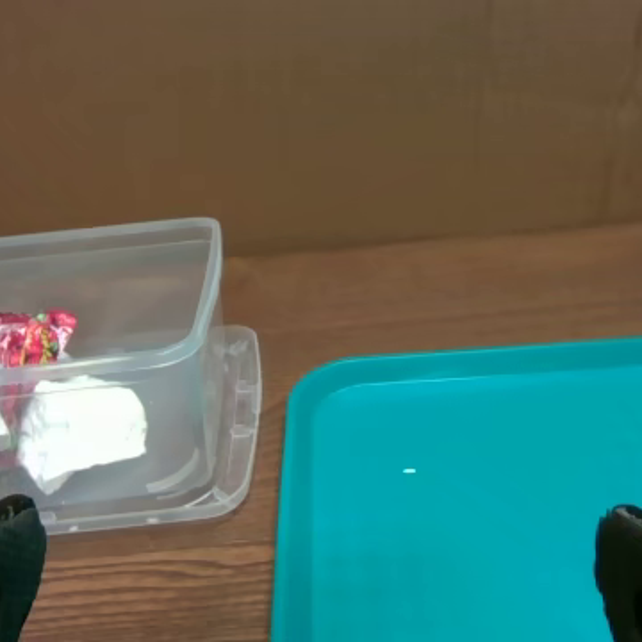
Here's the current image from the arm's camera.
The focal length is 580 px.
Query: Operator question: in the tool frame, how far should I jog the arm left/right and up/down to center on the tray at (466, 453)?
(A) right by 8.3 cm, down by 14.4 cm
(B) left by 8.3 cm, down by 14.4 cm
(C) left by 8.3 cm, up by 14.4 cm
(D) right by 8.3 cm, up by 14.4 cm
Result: (A)
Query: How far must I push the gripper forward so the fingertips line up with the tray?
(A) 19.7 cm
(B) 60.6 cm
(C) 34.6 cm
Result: (A)
